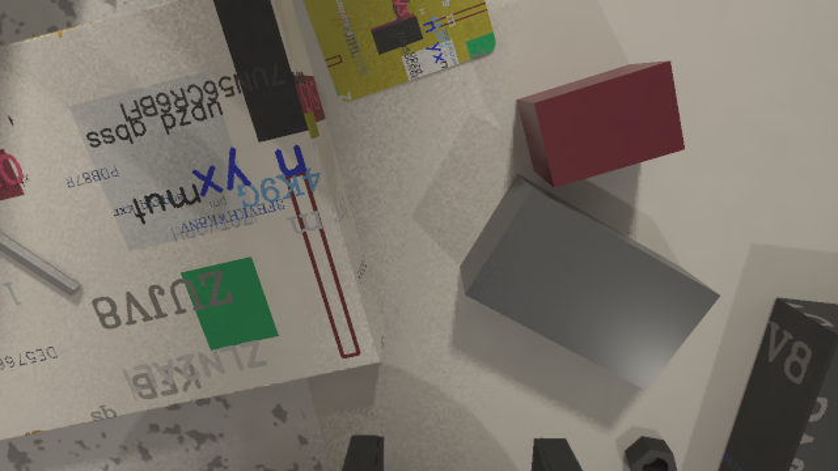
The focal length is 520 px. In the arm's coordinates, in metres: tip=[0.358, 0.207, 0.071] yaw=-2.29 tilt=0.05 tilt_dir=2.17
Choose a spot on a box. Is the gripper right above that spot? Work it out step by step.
Box: pixel (172, 216)
Going straight down, the gripper lands at: (443, 304)
Error right in the picture: about -0.084 m
Error up in the picture: about 0.038 m
Picture right, in the arm's axes = (cos(yaw), sin(yaw)) = (cos(-2.29), sin(-2.29)) = (-0.659, -0.752)
Picture up, in the arm's axes = (-sin(yaw), cos(yaw)) = (0.752, -0.659)
Move = error right * picture right + error up * picture up = -0.084 * (-0.659, -0.752) + 0.038 * (0.752, -0.659) = (0.084, 0.038) m
New position = tip + move = (0.358, 0.207) + (0.084, 0.038) = (0.442, 0.245) m
Distance to move = sqrt(0.084^2 + 0.038^2) = 0.092 m
Lined up (within 0.02 m)? 0.092 >= 0.02, so no
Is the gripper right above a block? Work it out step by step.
Block: pixel (583, 284)
Going straight down, the gripper lands at: (443, 304)
Error right in the picture: about 0.042 m
Error up in the picture: about 0.018 m
Picture right, in the arm's axes = (cos(yaw), sin(yaw)) = (cos(-2.29), sin(-2.29)) = (-0.659, -0.752)
Picture up, in the arm's axes = (-sin(yaw), cos(yaw)) = (0.752, -0.659)
Move = error right * picture right + error up * picture up = 0.042 * (-0.659, -0.752) + 0.018 * (0.752, -0.659) = (-0.014, -0.043) m
New position = tip + move = (0.358, 0.207) + (-0.014, -0.043) = (0.344, 0.164) m
Distance to move = sqrt((-0.014)^2 + (-0.043)^2) = 0.045 m
Lined up (within 0.02 m)? 0.045 >= 0.02, so no
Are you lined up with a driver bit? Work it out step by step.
Driver bit: pixel (38, 266)
Going straight down, the gripper lands at: (443, 304)
Error right in the picture: about -0.125 m
Error up in the picture: about 0.023 m
Picture right, in the arm's axes = (cos(yaw), sin(yaw)) = (cos(-2.29), sin(-2.29)) = (-0.659, -0.752)
Picture up, in the arm's axes = (-sin(yaw), cos(yaw)) = (0.752, -0.659)
Move = error right * picture right + error up * picture up = -0.125 * (-0.659, -0.752) + 0.023 * (0.752, -0.659) = (0.100, 0.079) m
New position = tip + move = (0.358, 0.207) + (0.100, 0.079) = (0.458, 0.286) m
Distance to move = sqrt(0.100^2 + 0.079^2) = 0.127 m
Lined up (within 0.02 m)? 0.127 >= 0.02, so no
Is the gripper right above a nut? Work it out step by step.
Nut: pixel (650, 450)
Going straight down, the gripper lands at: (443, 304)
Error right in the picture: about 0.081 m
Error up in the picture: about -0.056 m
Picture right, in the arm's axes = (cos(yaw), sin(yaw)) = (cos(-2.29), sin(-2.29)) = (-0.659, -0.752)
Picture up, in the arm's axes = (-sin(yaw), cos(yaw)) = (0.752, -0.659)
Move = error right * picture right + error up * picture up = 0.081 * (-0.659, -0.752) + (-0.056) * (0.752, -0.659) = (-0.095, -0.024) m
New position = tip + move = (0.358, 0.207) + (-0.095, -0.024) = (0.263, 0.183) m
Distance to move = sqrt((-0.095)^2 + (-0.024)^2) = 0.098 m
Lined up (within 0.02 m)? 0.098 >= 0.02, so no
